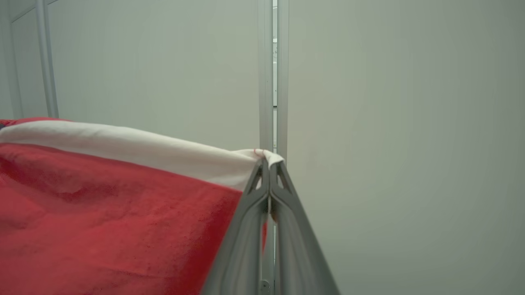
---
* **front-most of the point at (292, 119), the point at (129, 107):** The point at (292, 119)
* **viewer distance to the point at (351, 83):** 422 millimeters
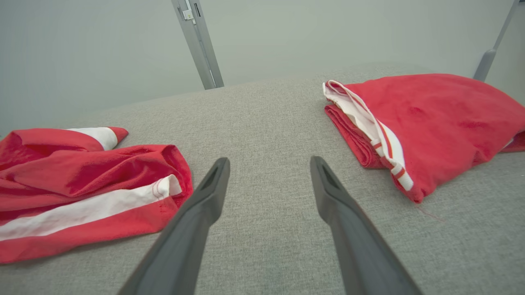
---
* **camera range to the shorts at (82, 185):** 183 millimeters
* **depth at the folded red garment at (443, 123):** 190 millimeters
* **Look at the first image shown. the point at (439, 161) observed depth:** 391 millimeters
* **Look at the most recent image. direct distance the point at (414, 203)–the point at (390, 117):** 98 millimeters
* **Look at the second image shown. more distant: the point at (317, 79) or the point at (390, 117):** The point at (317, 79)
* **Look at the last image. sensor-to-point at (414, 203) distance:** 162 millimeters
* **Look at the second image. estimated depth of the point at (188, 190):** 197 millimeters
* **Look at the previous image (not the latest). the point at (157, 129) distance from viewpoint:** 601 millimeters
